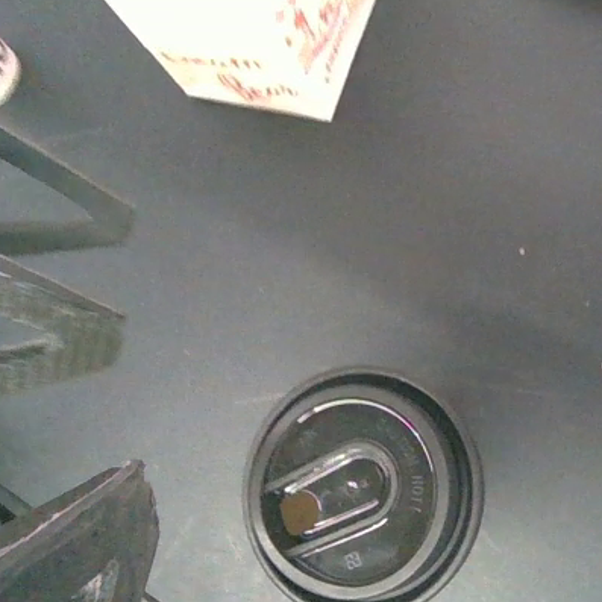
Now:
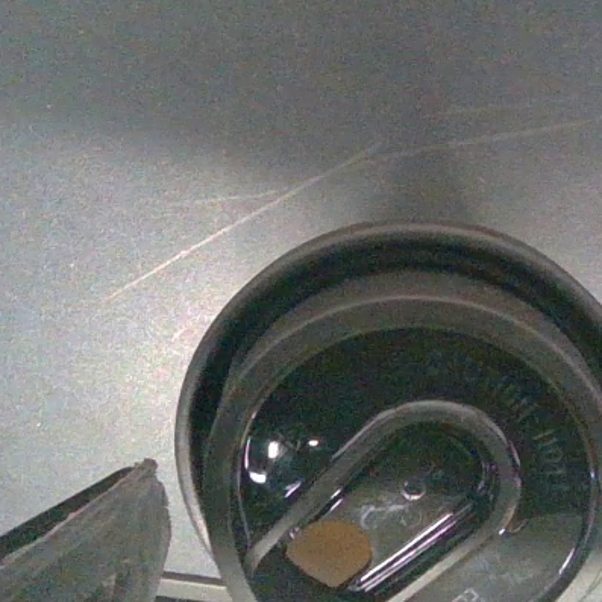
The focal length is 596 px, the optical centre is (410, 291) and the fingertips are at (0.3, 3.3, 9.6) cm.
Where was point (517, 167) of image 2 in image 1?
[505, 407]
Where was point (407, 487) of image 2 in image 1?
[348, 485]
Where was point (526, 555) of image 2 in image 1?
[390, 542]
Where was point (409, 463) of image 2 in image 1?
[353, 474]
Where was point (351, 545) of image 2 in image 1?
[310, 509]
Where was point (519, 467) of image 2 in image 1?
[400, 491]
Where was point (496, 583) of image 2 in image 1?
[370, 554]
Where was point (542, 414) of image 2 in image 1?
[419, 466]
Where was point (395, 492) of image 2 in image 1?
[341, 486]
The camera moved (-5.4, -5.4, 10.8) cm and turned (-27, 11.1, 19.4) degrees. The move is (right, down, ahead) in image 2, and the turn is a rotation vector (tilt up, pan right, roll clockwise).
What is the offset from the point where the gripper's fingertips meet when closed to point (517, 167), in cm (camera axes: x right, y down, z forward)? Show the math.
Same point in image 1: (505, 407)
Lens distortion: small
Without the rotation = (505, 407) rotated by (27, -11.1, -19.4) degrees = (375, 106)
Disparity in x = 375 − 517 = -142 px
Pixels from centre = 375 − 410 = -35 px
Depth = (focal length × move right − pixels from centre × move ahead) / disparity = (596 × (-5.4) − (-35) × 10.8) / (-142) = (-3218.4 − (-378)) / (-142) = -2840.4 / (-142) = 20.0 cm
Right of the camera = (x − centre x) × depth / focal length = (517 − 410) × 20.0 / 596 = 3.6 cm
Down from the camera = (y − centre y) × depth / focal length = (167 − 291) × 20.0 / 596 = -4.2 cm
Offset = (right, down, depth) − fingertips = (3.6, -4.2, 20.0) − (0.3, 3.3, 9.6) = (3.3, -7.5, 10.4) cm
Between the fingers? no
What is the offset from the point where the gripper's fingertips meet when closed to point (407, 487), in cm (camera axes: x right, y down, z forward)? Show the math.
Same point in image 1: (348, 485)
Lens distortion: small
Without the rotation = (348, 485) rotated by (27, -11.1, -19.4) degrees = (254, 232)
Disparity in y = 232 − 487 = -255 px
Pixels from centre = 232 − 291 = -59 px
Depth = (focal length × move down − pixels from centre × move ahead) / disparity = (596 × (-5.4) − (-59) × 10.8) / (-255) = (-3218.4 − (-637.2)) / (-255) = -2581.2 / (-255) = 10.1 cm
Right of the camera = (x − centre x) × depth / focal length = (407 − 410) × 10.1 / 596 = -0.1 cm
Down from the camera = (y − centre y) × depth / focal length = (487 − 291) × 10.1 / 596 = 3.3 cm
Offset = (right, down, depth) − fingertips = (-0.1, 3.3, 10.1) − (0.3, 3.3, 9.6) = (-0.4, 0.0, 0.5) cm
Between the fingers? yes
